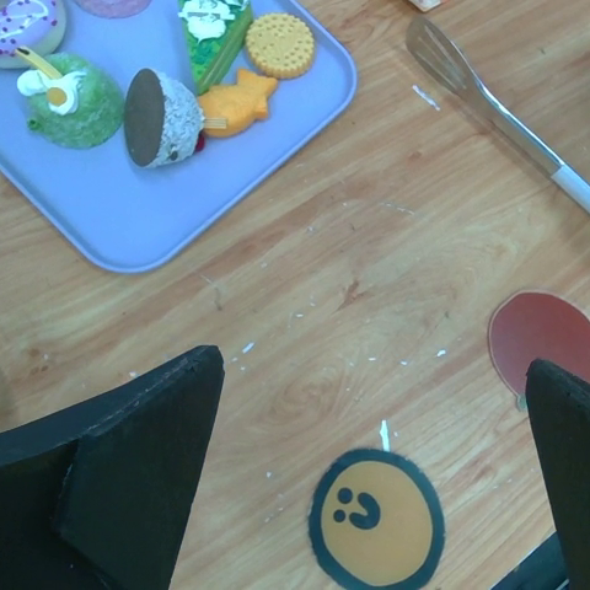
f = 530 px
- end effector lateral offset to the tray located at (x=129, y=212): Left 6.3 inches
- the tray located at (x=129, y=212) approach depth from the jaw tips: 6.9 inches
- measured depth of the green cake located at (x=212, y=48): 13.2 inches
